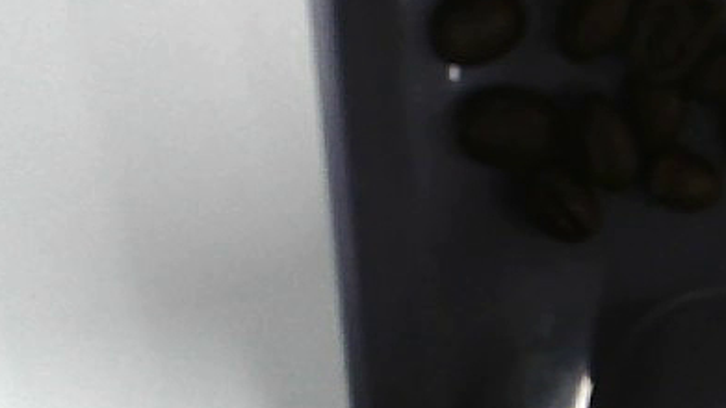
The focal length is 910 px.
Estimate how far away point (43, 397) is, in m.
0.139
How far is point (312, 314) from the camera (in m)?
0.127
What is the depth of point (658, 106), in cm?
10.8
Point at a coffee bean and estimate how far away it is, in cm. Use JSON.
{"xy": [478, 25], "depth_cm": 10.4}
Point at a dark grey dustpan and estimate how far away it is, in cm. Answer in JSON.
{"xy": [535, 375], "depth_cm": 12.2}
